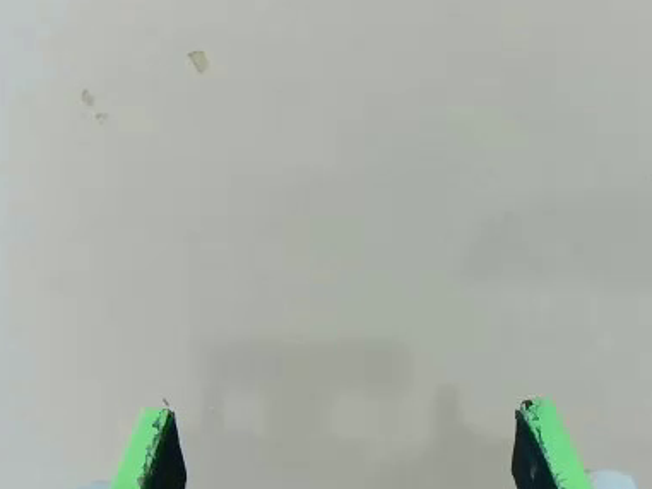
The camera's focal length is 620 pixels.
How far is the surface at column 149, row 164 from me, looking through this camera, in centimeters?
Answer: Depth: 28 cm.
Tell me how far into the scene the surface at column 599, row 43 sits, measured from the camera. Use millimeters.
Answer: Looks like 243 mm.
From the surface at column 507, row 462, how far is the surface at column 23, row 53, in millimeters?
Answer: Somewhere around 314 mm.
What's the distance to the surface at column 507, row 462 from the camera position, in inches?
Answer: It's about 9 in away.
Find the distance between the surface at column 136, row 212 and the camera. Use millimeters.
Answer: About 274 mm from the camera.
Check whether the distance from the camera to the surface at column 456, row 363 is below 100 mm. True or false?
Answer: False
